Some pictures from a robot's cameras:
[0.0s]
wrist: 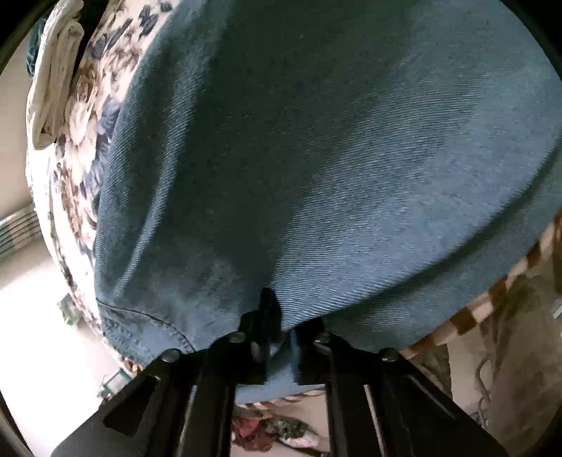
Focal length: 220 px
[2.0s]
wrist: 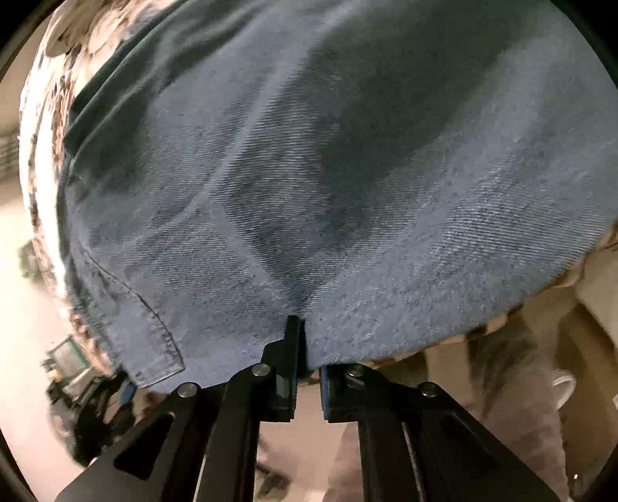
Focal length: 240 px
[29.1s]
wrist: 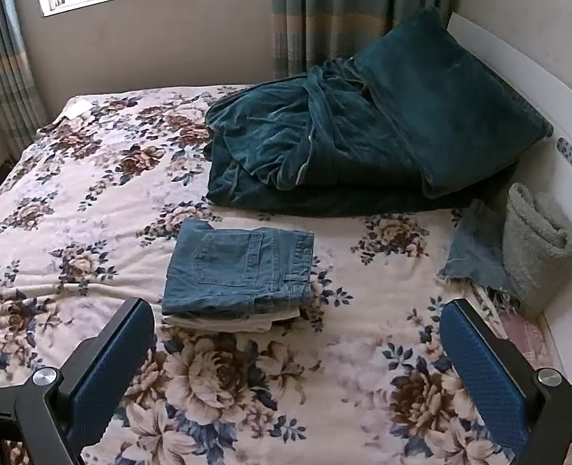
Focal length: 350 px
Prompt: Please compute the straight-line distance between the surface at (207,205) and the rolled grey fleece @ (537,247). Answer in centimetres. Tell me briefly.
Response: I get 92.0 cm.

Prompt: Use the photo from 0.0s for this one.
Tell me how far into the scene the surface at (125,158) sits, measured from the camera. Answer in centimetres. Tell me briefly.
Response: It's 7.1 cm away.

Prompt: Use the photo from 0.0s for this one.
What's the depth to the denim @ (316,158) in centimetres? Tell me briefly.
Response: About 7.2 cm from the camera.

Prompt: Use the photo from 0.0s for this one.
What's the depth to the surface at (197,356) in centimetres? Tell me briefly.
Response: It's about 6.9 cm away.

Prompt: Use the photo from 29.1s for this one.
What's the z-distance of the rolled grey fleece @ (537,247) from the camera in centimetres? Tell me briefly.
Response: About 69.5 cm from the camera.

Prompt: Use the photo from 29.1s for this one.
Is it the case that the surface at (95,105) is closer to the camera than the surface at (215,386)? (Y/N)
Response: N

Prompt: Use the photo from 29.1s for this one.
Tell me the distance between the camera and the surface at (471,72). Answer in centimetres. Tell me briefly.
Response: Maybe 90.1 cm.

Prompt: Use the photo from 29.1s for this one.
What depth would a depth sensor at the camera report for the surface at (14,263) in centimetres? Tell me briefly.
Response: Roughly 86.2 cm from the viewpoint.

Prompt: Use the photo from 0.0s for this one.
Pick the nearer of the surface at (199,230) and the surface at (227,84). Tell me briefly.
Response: the surface at (227,84)

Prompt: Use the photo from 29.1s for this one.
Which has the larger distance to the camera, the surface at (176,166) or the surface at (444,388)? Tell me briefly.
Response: The surface at (176,166), I'd say.

